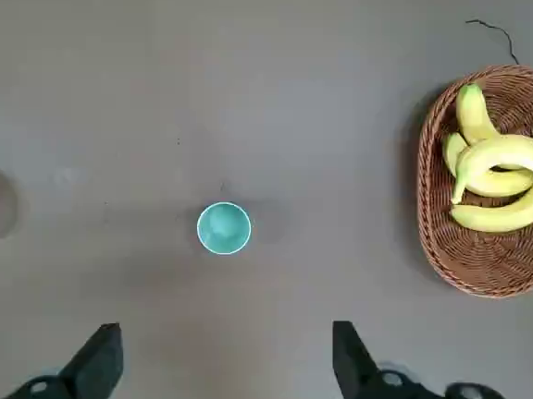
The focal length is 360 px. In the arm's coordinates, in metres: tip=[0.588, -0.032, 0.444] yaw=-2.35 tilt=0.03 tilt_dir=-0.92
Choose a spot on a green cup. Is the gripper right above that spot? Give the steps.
Green cup: pixel (223, 224)
Going straight down, the gripper lands at: (245, 208)
Offset right in the picture ≈ -0.035 m
Offset up in the picture ≈ -0.025 m
Picture right, in the arm's axes = (cos(yaw), sin(yaw)) = (cos(-2.35), sin(-2.35)) = (-0.703, -0.711)
Picture up, in the arm's axes = (-sin(yaw), cos(yaw)) = (0.711, -0.703)
Move = offset right × picture right + offset up × picture up = -0.035 × (-0.703, -0.711) + (-0.025) × (0.711, -0.703) = (0.007, 0.042) m
Target = tip + move = (0.588, -0.032) + (0.007, 0.042) = (0.595, 0.010) m
Length of the move = √(0.007² + 0.042²) = 0.043 m
Lined up (within 0.02 m)? 0.043 ≥ 0.02, so no
